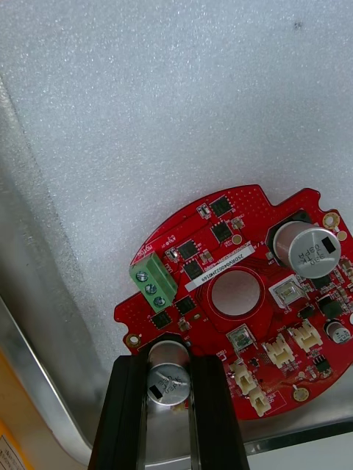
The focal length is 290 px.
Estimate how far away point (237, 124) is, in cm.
10.2
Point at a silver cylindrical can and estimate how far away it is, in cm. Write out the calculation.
Location: (307, 250)
Edges: (292, 269), (321, 227)
Apparent size = √((321 - 292)² + (269 - 227)²) = 51 px
Actual size ≈ 1.7 cm
Distance = focal length · actual size / apparent size = 290 · 1.7 / 51 = 9.7 cm
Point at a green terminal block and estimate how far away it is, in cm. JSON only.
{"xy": [151, 276], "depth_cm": 10.3}
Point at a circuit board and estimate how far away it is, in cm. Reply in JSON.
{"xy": [286, 348], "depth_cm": 11.6}
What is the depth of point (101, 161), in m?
0.10
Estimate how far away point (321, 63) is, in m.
0.10
